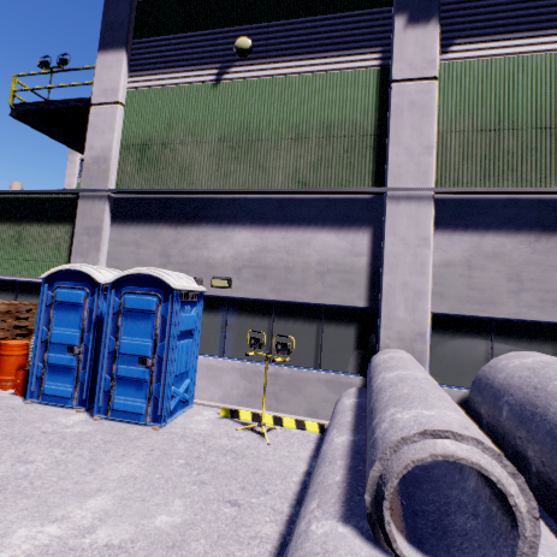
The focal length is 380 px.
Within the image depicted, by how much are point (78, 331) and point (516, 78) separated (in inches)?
417

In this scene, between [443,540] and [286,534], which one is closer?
[443,540]

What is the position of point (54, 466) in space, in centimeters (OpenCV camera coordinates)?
(-316, 262, 537)

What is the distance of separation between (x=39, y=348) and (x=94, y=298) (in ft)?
5.41

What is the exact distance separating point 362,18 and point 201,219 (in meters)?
6.16

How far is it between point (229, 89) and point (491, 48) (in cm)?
599

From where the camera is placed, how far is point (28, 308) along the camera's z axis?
35.0ft

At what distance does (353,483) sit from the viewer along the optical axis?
143 inches

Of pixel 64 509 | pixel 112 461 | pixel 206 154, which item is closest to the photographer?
pixel 64 509

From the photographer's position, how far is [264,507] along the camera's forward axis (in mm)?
4911

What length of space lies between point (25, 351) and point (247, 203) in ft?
21.0

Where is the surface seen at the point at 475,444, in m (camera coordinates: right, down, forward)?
(1.31, 1.10, 2.71)

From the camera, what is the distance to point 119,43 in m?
10.2

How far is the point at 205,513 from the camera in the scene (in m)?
4.63

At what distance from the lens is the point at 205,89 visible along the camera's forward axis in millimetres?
9775

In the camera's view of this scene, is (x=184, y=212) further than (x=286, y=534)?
Yes

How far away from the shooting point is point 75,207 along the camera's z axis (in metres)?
10.4

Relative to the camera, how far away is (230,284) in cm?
908

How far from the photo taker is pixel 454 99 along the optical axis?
27.6ft

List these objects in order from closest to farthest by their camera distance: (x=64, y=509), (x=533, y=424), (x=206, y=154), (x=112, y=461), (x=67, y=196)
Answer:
(x=64, y=509) → (x=533, y=424) → (x=112, y=461) → (x=206, y=154) → (x=67, y=196)

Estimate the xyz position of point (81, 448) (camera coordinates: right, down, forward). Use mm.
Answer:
(-3127, 2661, 6038)

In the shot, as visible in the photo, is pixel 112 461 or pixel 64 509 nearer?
pixel 64 509

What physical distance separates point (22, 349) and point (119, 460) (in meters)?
4.97
